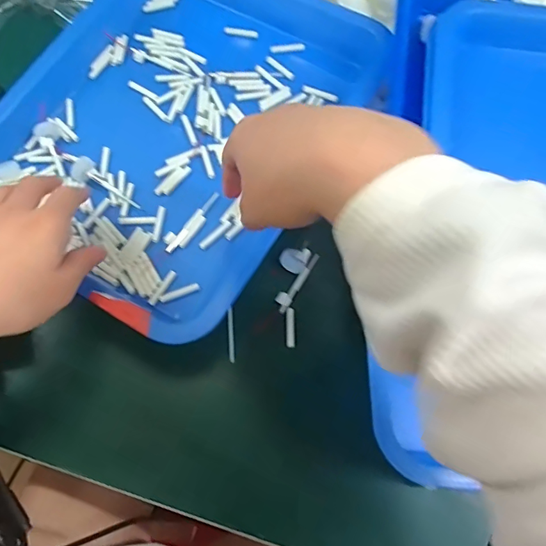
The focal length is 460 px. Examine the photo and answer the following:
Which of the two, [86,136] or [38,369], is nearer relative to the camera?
[38,369]

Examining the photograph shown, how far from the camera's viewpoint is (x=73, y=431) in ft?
1.09

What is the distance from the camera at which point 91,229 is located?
13.98 inches

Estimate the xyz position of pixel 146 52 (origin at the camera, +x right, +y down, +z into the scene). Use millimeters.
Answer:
(-120, -204, 423)

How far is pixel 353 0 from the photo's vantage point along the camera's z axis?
1.465 ft

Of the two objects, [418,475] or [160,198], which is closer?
[418,475]

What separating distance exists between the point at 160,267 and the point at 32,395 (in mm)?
138

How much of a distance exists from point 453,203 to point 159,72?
0.35 meters

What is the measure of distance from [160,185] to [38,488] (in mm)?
360

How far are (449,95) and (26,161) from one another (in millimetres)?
345

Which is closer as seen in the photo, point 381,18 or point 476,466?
point 476,466

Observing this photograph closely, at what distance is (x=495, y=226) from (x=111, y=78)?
380 mm

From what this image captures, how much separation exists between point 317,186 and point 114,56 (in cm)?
33.6

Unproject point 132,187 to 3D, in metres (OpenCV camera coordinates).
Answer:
(-0.118, -0.070, 0.371)

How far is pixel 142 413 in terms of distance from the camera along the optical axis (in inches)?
13.87

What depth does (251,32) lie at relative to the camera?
1.440 ft

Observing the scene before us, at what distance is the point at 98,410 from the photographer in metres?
0.34

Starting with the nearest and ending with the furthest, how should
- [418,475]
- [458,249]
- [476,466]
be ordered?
[458,249] → [476,466] → [418,475]

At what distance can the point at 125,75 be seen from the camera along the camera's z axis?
0.42 m

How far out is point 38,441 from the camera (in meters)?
0.32

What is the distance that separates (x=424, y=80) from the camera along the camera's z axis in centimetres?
36.8

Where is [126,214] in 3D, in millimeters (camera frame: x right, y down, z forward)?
(-120, -47, 362)

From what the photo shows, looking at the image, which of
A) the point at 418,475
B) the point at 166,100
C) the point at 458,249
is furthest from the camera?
the point at 166,100
